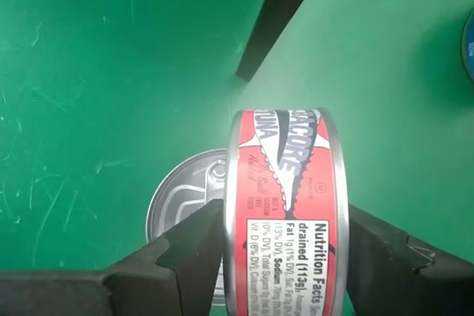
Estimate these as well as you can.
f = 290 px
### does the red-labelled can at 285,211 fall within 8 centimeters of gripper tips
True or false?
True

